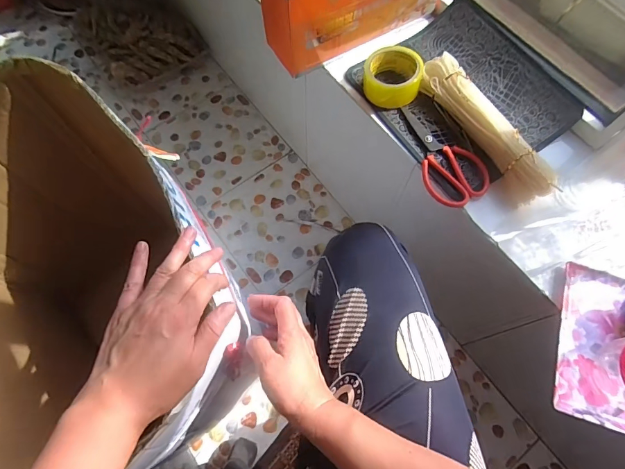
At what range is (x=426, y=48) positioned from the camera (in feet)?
2.300

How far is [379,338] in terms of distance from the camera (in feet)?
1.326

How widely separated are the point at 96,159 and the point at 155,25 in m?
0.684

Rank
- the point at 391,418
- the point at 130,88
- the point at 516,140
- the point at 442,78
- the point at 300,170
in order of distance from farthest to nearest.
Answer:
the point at 130,88 → the point at 300,170 → the point at 442,78 → the point at 516,140 → the point at 391,418

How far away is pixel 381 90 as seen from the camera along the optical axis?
0.639 m

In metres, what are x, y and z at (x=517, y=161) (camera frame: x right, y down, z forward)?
(0.298, -0.105, 0.552)

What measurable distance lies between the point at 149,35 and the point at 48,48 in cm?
36.8

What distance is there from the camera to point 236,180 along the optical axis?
105.7cm

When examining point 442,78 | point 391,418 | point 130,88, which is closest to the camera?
point 391,418

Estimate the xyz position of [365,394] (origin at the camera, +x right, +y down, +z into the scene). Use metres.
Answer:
(0.053, 0.160, 0.388)

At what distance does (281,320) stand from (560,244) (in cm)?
42.6

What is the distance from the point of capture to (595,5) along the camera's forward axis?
25.52 inches

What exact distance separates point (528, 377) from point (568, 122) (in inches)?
20.30

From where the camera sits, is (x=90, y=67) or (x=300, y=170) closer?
(x=300, y=170)

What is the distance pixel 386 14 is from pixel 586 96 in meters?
0.357

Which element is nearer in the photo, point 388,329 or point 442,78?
point 388,329

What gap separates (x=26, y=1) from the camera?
1.312 meters

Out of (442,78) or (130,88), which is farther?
(130,88)

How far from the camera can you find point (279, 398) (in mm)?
360

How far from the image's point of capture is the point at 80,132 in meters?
0.617

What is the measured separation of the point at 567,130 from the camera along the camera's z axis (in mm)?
631

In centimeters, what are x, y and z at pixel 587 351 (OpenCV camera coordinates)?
(36.6, 15.5, 50.1)

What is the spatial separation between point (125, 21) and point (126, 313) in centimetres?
109.4
